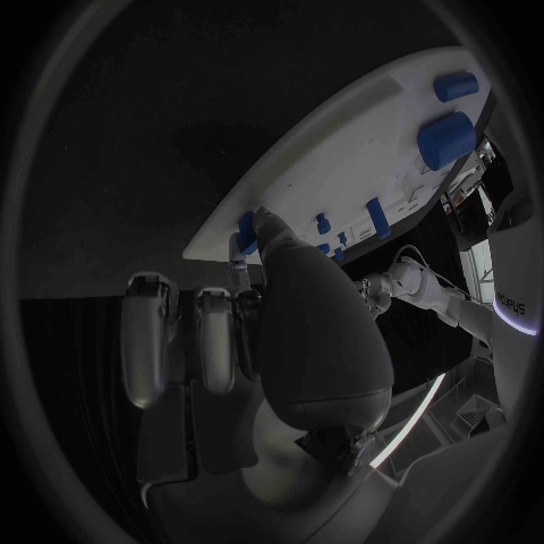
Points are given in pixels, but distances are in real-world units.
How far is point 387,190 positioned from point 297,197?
0.398ft

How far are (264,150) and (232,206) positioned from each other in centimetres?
4.6

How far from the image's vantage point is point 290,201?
0.369ft

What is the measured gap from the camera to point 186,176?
0.086 metres

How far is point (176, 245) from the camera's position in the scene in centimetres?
14.6

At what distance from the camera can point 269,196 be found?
0.338 ft

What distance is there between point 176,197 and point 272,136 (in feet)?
0.253

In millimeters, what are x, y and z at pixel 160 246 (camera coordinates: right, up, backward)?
(-115, 21, -137)

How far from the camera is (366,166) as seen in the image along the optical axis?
0.093 metres

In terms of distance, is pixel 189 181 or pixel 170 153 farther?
pixel 189 181

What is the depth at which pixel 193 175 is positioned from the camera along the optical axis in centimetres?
8.7

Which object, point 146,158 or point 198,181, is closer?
point 146,158

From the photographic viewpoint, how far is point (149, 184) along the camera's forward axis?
0.250 ft

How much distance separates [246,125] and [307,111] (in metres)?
0.038

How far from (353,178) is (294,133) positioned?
0.059 m

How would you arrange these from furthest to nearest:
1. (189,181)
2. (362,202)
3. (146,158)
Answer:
(362,202), (189,181), (146,158)

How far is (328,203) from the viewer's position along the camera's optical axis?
12.9 centimetres

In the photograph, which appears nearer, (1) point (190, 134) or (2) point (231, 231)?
(1) point (190, 134)

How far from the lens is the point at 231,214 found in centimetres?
12.8

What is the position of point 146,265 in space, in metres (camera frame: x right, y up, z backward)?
(-0.153, 0.005, -0.154)

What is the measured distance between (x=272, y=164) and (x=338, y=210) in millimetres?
92

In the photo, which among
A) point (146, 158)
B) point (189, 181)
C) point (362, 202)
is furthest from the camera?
point (362, 202)

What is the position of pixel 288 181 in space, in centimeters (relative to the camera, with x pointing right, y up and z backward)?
(1.3, 4.7, -9.3)
